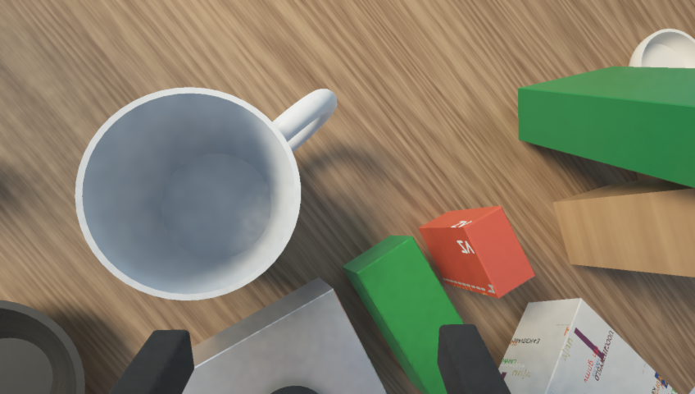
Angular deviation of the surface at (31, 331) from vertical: 44 degrees
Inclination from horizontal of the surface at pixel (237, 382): 0 degrees
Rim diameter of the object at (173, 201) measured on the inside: 69 millimetres
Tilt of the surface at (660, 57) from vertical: 90 degrees
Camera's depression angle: 77 degrees
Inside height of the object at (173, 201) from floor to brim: 79 millimetres
